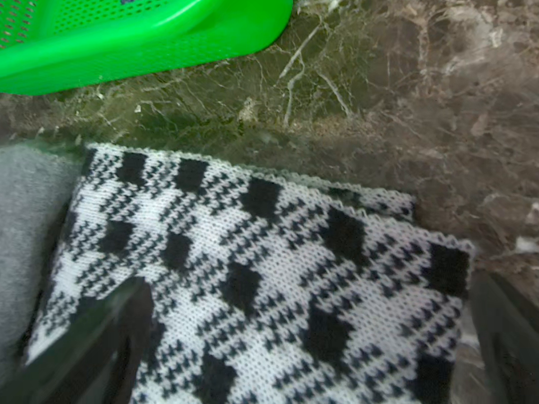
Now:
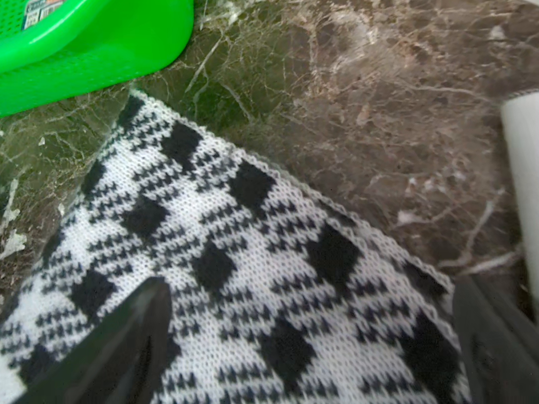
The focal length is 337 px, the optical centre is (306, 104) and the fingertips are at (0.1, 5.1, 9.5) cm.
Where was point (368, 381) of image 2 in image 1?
out of view
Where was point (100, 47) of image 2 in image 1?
[201, 31]
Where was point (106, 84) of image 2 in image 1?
[200, 62]
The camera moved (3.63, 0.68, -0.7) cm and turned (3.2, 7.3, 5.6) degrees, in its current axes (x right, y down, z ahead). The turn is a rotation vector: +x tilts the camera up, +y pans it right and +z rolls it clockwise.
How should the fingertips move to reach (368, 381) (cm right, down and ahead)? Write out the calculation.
Same point in image 1: out of view, so can't triangulate
Estimated depth ≈ 12.1 cm
Right of the camera ≈ 2.2 cm
Down from the camera ≈ 9.3 cm
From the fingertips = (right, down, depth) - fingertips = (2.2, 9.3, 12.1) - (0.1, 5.1, 9.5) = (2.1, 4.2, 2.6) cm
Between the fingers? no
